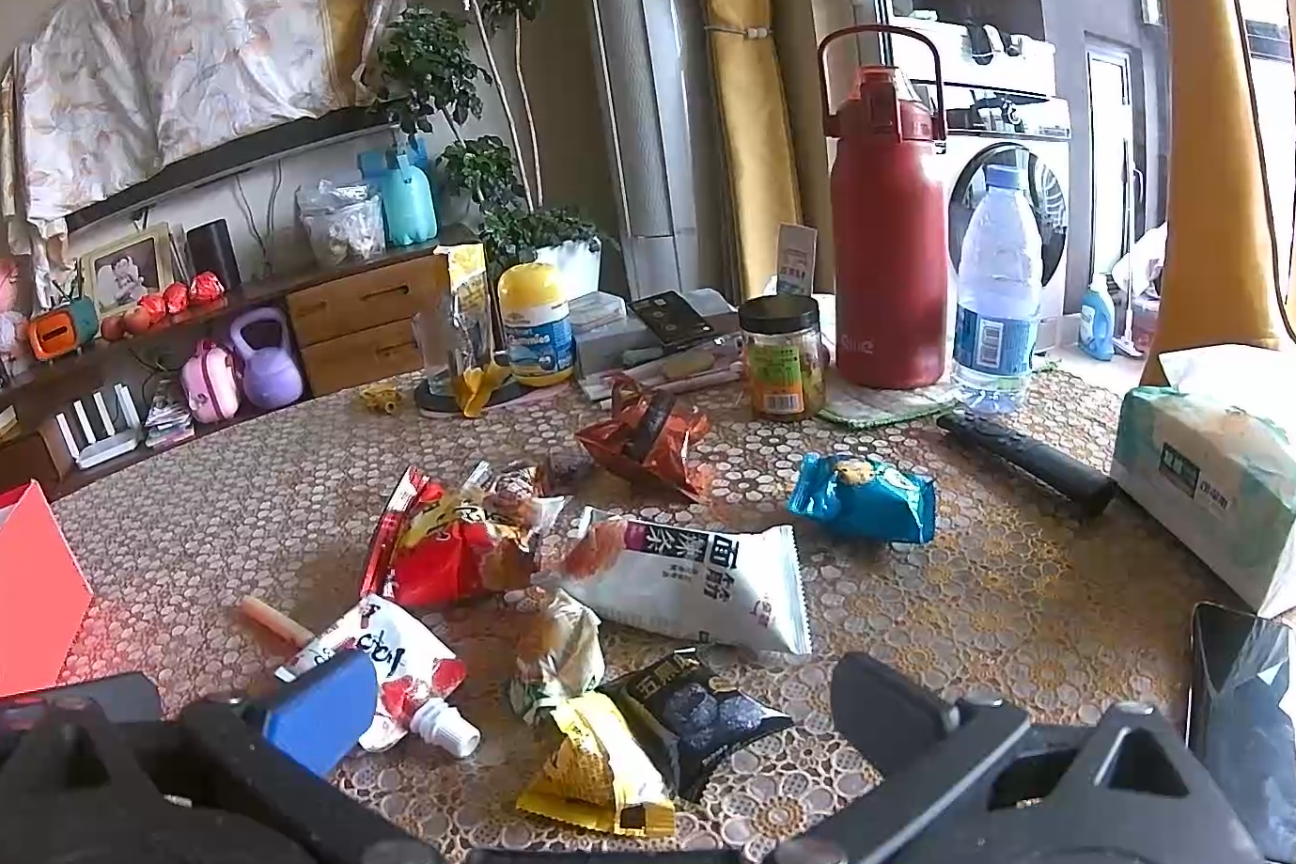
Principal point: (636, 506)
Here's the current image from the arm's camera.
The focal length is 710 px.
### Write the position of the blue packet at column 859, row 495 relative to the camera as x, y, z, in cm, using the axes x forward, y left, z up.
(36.5, -13.5, 0.0)

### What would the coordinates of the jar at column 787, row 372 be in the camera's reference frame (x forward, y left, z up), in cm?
(49.6, -12.8, 8.9)

